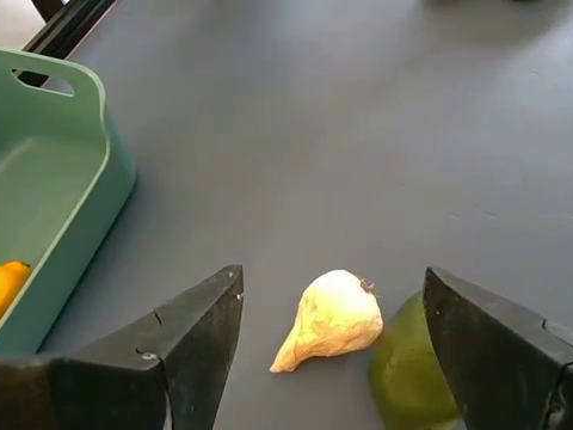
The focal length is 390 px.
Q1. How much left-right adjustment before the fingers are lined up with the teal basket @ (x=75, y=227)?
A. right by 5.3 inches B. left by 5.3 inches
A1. B. left by 5.3 inches

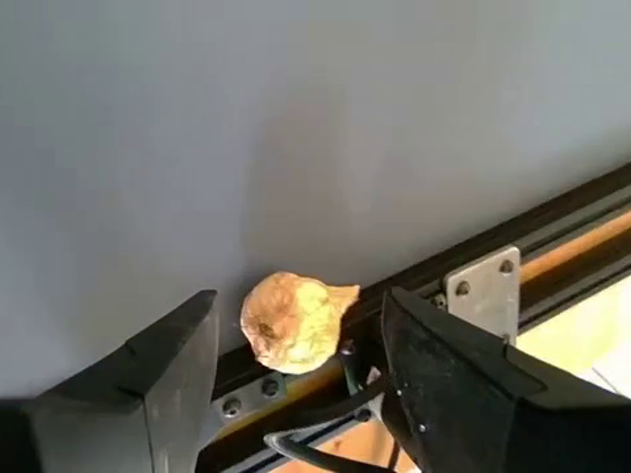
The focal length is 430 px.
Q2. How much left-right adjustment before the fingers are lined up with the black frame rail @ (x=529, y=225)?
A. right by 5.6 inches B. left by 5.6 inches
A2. A. right by 5.6 inches

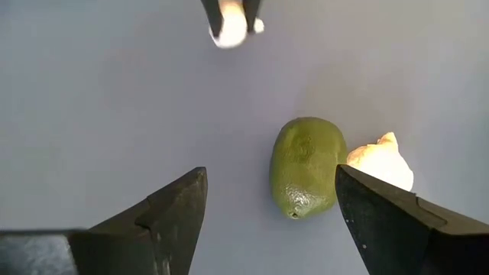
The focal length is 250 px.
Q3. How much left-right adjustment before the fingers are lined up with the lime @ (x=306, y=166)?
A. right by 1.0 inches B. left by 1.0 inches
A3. A. right by 1.0 inches

